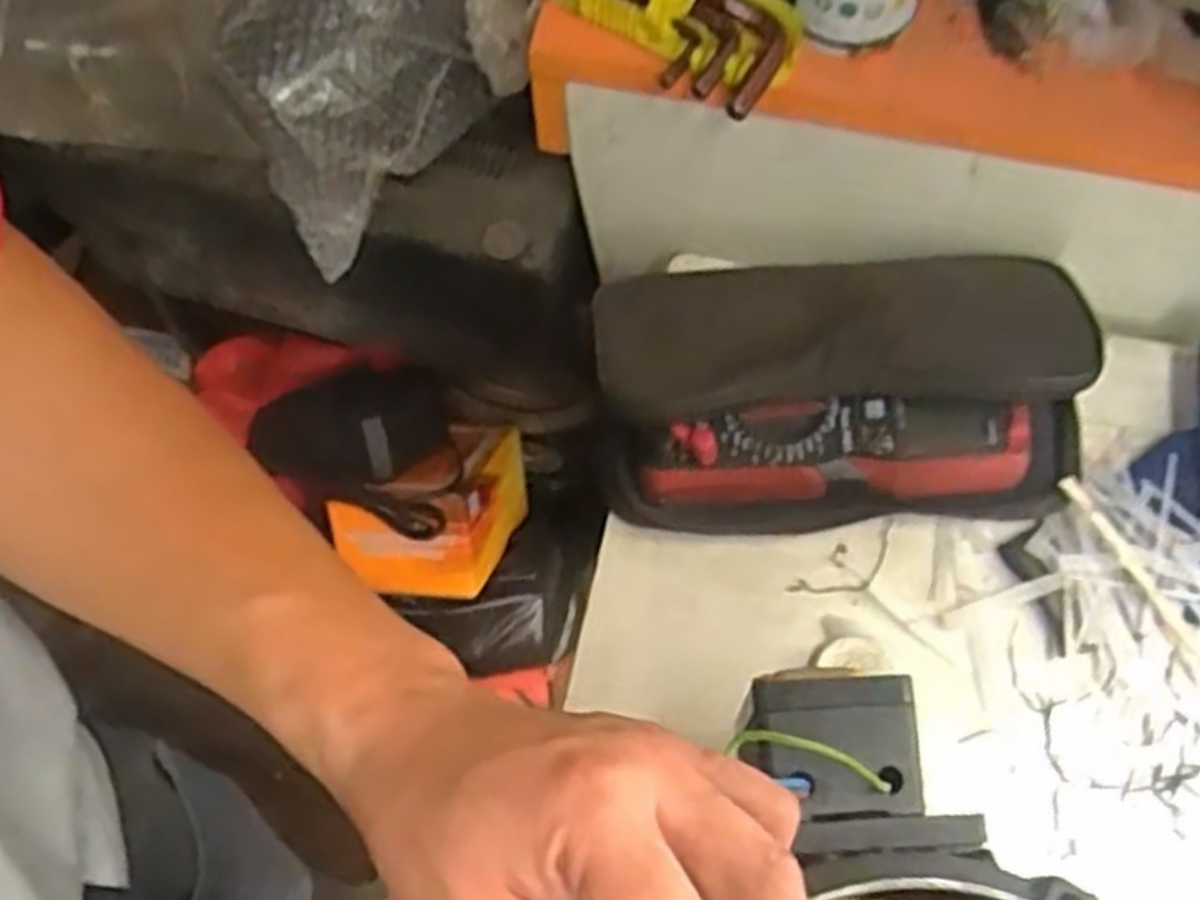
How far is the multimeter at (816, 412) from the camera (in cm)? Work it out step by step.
Edges: (601, 399), (1101, 373)
True span ≈ 24.2 cm
Apparent span = √((1101 - 601)² + (399 - 373)²) = 501 px
Focal length ≈ 1090 px
Depth = focal length × true span / apparent span = 1090 × 24.2 / 501 = 52.7 cm
